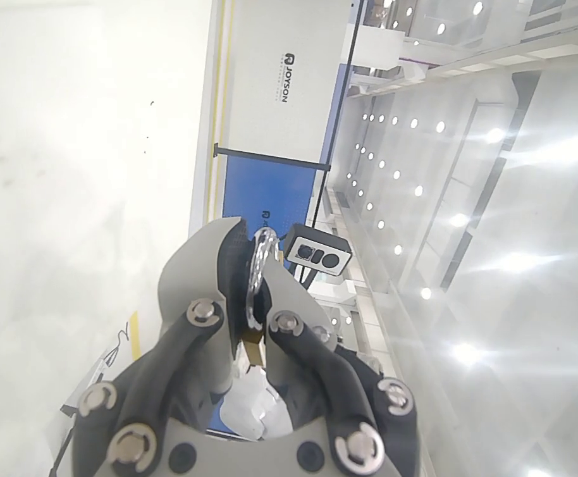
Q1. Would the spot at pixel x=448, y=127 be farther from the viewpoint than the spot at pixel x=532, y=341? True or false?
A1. True

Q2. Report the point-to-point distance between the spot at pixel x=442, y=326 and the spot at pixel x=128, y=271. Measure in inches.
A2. Approximately 224.4 inches

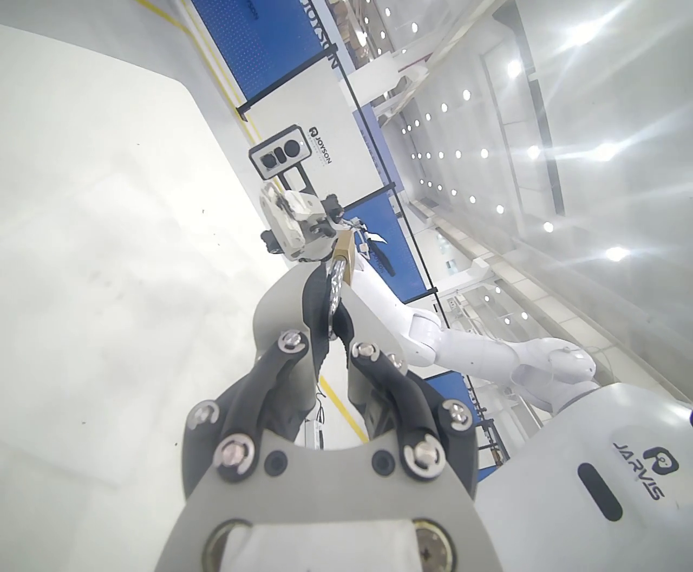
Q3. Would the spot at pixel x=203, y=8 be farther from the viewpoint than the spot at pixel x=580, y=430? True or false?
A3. True

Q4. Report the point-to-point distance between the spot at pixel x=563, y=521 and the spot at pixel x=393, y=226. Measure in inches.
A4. Approximately 120.7 inches

